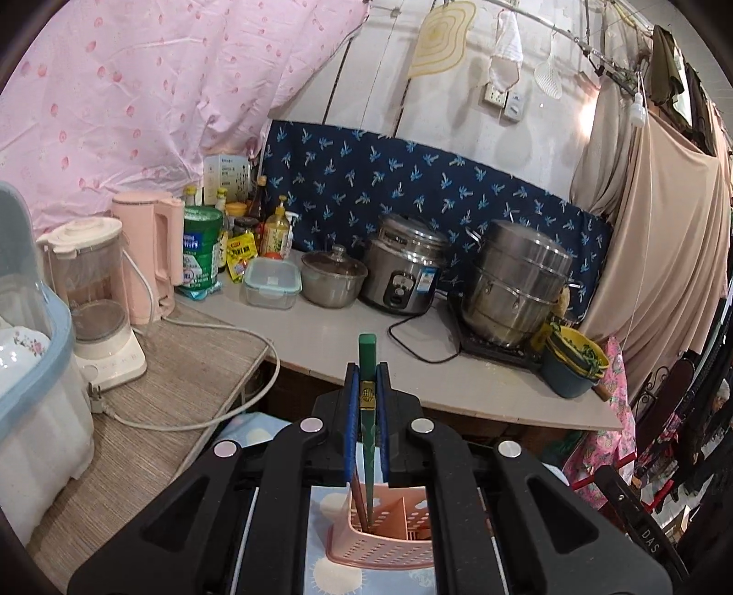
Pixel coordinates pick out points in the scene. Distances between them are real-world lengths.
what is distance between the point at (578, 132) and the point at (221, 472) Answer: I get 1475 mm.
In this picture, how far from the camera is the point at (442, 65)? Answer: Around 622 mm.
Depth of the point at (578, 132) minus depth of the point at (386, 488)? Answer: That's about 594 mm.
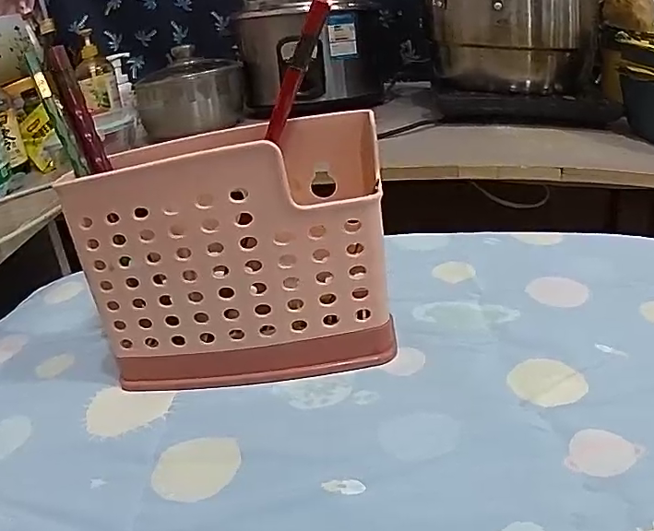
what is distance between the point at (626, 310) and the point at (383, 466) Answer: I get 225 mm.
In this picture, how far from the camera is the point at (626, 310)? Answer: Around 370 mm.
Depth of the point at (486, 7) minus depth of the point at (250, 289)? Answer: That's about 397 mm.
